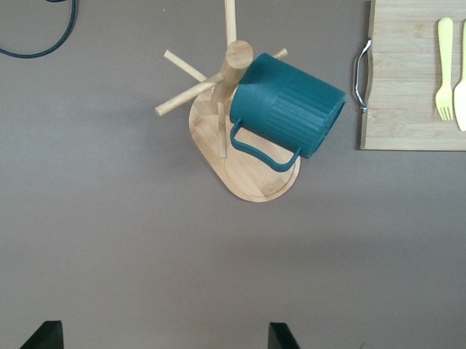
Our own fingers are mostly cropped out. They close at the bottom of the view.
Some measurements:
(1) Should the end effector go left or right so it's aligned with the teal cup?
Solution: Right.
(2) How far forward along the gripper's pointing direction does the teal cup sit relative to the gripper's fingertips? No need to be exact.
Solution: 18 cm.
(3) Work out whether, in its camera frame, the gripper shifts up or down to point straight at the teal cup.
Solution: Up.
